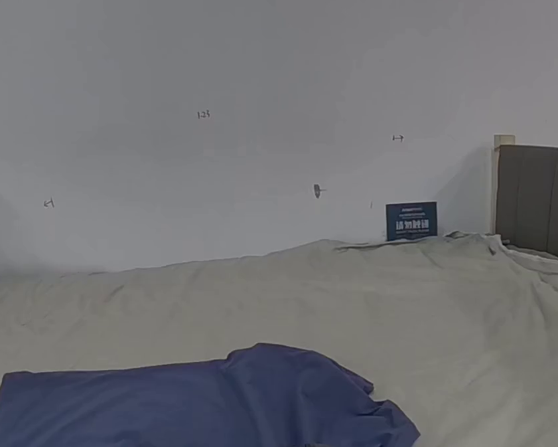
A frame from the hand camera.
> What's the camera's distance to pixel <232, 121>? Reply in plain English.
The estimated depth of pixel <232, 121> from the camera is 1193 millimetres.
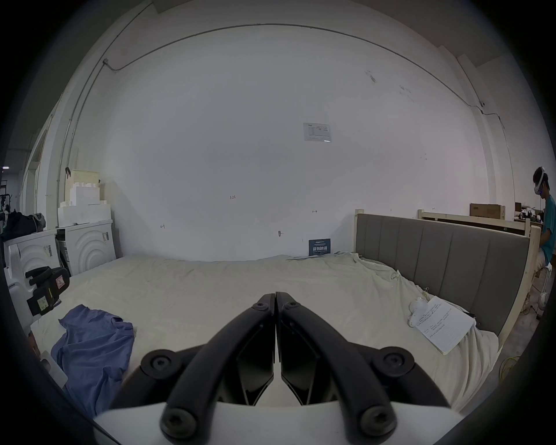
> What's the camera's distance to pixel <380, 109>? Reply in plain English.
The estimated depth of pixel <380, 109> from the camera is 1172 millimetres.
